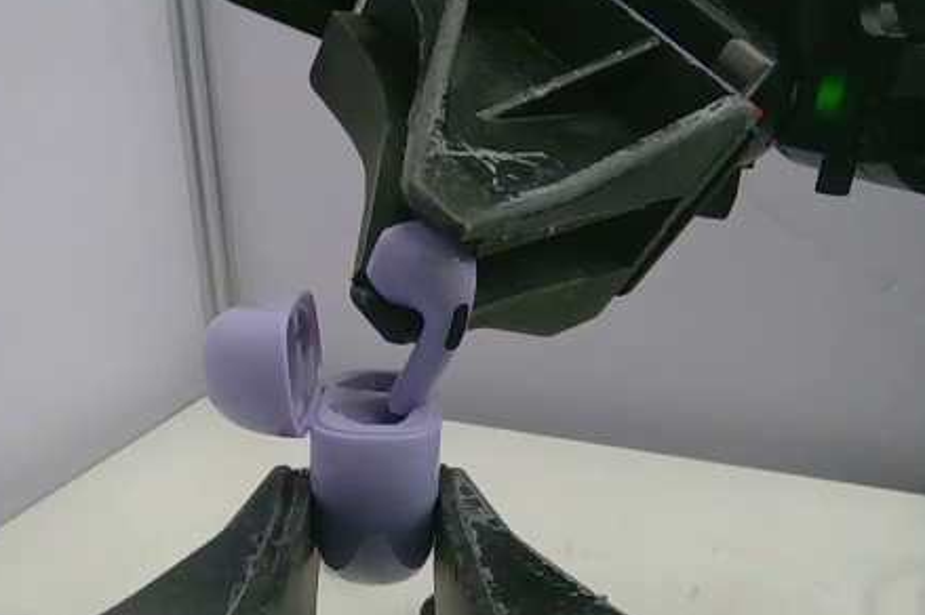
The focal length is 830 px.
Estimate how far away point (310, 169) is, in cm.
85.3
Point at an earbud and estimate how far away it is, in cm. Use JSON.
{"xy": [422, 306], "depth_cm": 12.4}
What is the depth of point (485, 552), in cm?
10.1
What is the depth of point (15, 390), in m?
0.710
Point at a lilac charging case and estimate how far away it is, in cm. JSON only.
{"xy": [371, 485], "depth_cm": 12.2}
